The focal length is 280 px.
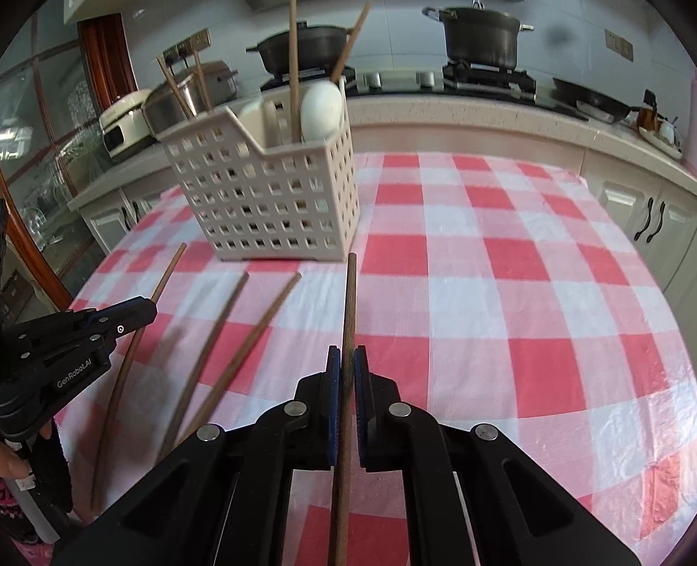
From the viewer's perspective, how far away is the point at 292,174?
18.5 centimetres

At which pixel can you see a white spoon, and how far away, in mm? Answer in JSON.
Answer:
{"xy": [322, 110], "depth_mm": 183}

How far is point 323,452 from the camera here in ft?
0.20

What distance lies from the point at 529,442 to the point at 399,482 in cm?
7.8

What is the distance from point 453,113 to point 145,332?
49.3 cm

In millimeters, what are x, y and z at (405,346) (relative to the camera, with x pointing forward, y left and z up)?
(176, -37, -41)

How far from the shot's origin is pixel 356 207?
26.8 cm

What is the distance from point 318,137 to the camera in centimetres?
19.3

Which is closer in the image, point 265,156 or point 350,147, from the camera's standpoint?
point 265,156

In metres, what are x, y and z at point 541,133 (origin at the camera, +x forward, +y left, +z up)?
(0.327, -0.319, 0.249)

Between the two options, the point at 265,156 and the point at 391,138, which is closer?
the point at 265,156

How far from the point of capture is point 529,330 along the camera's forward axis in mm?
166

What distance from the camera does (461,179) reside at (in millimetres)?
338

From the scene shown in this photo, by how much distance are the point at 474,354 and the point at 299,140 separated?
0.666ft

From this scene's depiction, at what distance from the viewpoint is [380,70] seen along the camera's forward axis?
75.0cm

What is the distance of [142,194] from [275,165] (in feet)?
2.17

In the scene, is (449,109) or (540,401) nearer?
(540,401)

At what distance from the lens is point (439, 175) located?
13.78 inches
